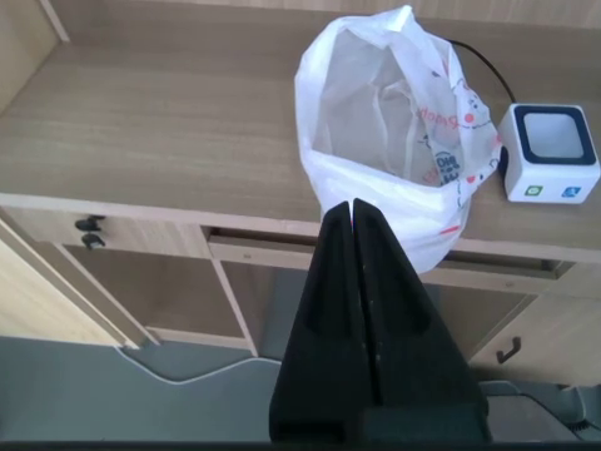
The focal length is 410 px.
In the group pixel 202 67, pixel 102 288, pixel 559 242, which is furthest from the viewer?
pixel 102 288

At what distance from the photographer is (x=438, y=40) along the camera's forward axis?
52.9 centimetres

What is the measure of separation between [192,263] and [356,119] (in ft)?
2.389

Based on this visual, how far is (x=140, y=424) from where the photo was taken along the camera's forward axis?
3.440ft

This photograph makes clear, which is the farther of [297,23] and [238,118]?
[297,23]

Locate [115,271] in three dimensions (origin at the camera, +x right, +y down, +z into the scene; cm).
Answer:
(-38.8, 9.7, 89.4)

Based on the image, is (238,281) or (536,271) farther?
(238,281)

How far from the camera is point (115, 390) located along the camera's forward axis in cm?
110.0

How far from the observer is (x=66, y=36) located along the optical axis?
72.7cm

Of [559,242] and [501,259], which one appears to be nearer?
[559,242]

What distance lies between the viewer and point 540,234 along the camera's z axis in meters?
0.497

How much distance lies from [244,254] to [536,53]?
0.594 metres

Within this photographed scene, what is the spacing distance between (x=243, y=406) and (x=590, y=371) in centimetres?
79.4

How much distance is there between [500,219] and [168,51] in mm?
584

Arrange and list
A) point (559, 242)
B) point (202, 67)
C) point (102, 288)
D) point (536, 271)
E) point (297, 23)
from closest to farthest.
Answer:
point (559, 242), point (536, 271), point (202, 67), point (297, 23), point (102, 288)

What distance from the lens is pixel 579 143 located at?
0.502 metres

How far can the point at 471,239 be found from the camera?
1.624 ft

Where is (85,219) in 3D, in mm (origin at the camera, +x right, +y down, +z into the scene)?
(-295, -7, 586)

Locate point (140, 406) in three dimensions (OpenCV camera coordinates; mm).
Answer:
(-406, 462, 1074)

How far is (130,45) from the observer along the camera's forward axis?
28.59 inches

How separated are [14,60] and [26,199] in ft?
0.823

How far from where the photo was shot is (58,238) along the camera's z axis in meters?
0.653

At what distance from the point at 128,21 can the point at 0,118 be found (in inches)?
11.33
